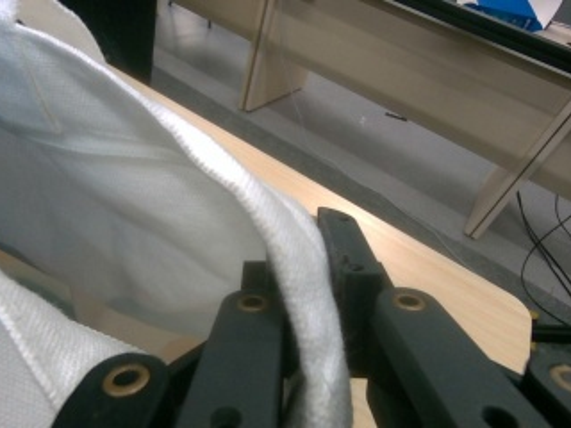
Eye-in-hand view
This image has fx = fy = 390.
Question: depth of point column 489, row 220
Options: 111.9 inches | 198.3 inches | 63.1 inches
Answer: 63.1 inches

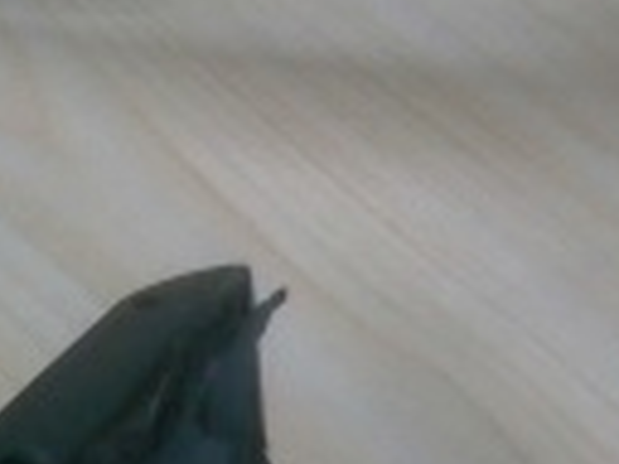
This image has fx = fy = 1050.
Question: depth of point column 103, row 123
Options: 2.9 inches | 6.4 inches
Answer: 6.4 inches

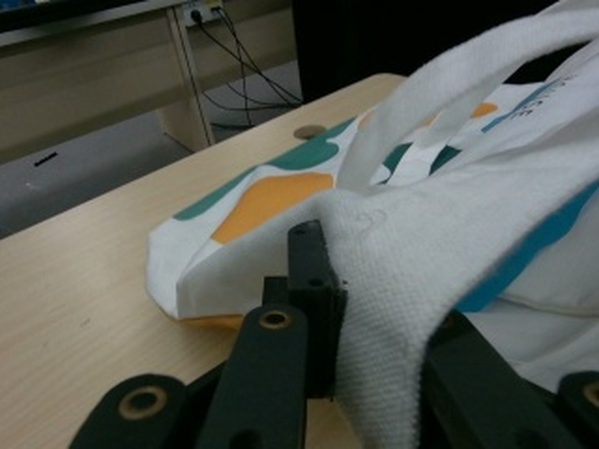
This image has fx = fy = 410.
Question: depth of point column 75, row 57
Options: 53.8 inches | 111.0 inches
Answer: 53.8 inches

